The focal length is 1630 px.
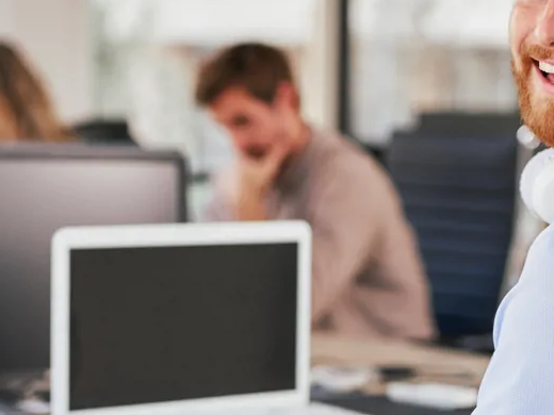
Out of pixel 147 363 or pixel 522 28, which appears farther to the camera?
pixel 147 363

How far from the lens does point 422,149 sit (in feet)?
14.4

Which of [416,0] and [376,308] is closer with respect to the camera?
[376,308]

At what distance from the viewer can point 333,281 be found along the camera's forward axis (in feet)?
12.6

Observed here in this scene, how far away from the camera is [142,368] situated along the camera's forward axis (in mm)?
2260

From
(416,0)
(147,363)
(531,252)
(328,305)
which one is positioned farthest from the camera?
(416,0)

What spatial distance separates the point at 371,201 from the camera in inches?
153

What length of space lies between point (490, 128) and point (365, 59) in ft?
7.46

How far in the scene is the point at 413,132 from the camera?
4492 millimetres

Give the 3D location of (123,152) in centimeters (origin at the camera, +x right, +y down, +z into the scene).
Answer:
(-25, -9, 265)

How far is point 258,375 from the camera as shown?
2.40 meters

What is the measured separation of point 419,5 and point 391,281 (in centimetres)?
323

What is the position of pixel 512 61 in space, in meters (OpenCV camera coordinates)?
(0.24, -0.15, 1.66)

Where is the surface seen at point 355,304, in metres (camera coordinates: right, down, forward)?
(0.19, 0.24, 3.93)

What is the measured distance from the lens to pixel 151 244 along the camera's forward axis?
2.26 metres

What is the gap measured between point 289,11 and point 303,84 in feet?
1.70

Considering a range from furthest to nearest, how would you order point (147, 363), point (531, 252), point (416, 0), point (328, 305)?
point (416, 0) > point (328, 305) > point (147, 363) > point (531, 252)

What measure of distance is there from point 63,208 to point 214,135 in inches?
179

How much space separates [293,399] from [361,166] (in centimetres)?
159

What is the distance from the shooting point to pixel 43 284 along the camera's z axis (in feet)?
8.23

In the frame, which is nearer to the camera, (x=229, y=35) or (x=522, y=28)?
(x=522, y=28)

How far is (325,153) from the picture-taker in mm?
4001

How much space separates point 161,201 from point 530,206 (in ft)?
3.73
